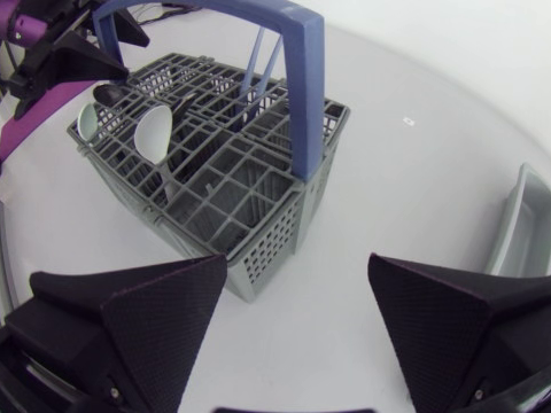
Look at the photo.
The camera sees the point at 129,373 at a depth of 2 in.
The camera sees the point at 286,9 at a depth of 3 in.
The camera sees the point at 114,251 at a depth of 10 in.
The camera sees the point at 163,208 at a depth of 5 in.
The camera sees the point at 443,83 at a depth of 18 in.
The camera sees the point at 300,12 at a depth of 3 in.
